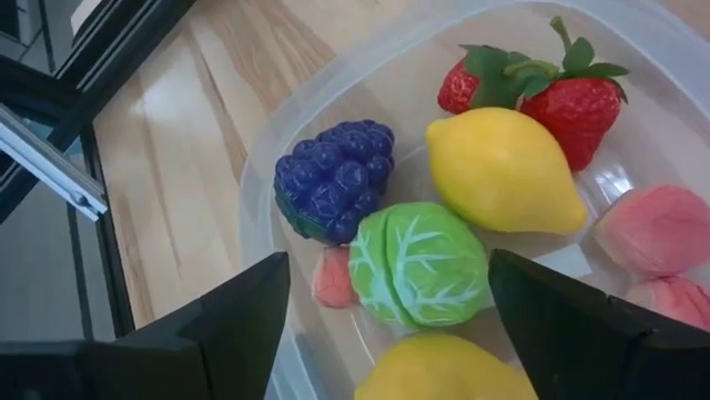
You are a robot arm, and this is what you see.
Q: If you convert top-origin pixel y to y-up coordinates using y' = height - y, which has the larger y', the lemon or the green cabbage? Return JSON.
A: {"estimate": "the lemon"}
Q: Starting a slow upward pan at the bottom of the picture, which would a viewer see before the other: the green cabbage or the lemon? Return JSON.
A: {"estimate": "the green cabbage"}
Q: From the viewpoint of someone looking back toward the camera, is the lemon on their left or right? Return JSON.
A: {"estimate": "left"}
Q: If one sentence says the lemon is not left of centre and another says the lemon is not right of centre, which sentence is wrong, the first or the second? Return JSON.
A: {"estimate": "the second"}
